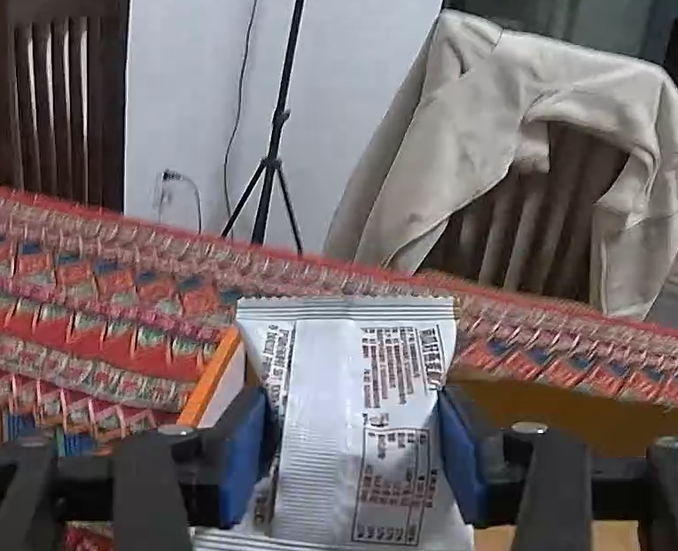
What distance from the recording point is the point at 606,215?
1095 millimetres

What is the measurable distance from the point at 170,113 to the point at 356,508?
134.4 centimetres

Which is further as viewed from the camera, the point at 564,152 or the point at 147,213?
the point at 147,213

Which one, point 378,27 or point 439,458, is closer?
point 439,458

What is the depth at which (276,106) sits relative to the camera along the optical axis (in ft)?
5.696

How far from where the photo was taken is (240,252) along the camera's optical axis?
1.959 feet

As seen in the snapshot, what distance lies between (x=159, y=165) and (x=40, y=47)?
0.618 m

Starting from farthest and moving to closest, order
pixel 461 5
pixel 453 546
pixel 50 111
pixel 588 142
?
1. pixel 461 5
2. pixel 588 142
3. pixel 50 111
4. pixel 453 546

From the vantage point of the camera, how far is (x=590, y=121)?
1052 millimetres

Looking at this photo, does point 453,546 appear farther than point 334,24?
No

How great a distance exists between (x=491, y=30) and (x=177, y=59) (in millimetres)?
658

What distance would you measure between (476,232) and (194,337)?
81.3cm

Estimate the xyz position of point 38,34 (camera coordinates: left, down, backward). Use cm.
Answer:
(40.0, -31.2, -77.2)

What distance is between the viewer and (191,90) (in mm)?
1434

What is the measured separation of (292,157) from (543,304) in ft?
4.222

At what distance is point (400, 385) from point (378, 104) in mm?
1731

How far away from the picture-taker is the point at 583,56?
105.2 centimetres

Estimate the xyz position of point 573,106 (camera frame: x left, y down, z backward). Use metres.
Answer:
(-0.398, -0.283, -1.050)

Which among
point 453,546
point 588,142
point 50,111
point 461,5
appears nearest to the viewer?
point 453,546

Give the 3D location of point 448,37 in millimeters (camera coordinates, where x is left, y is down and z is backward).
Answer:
(-182, -395, -1044)

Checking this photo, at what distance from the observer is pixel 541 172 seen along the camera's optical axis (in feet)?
3.680

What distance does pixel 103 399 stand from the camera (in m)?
0.378

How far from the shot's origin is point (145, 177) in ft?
4.443
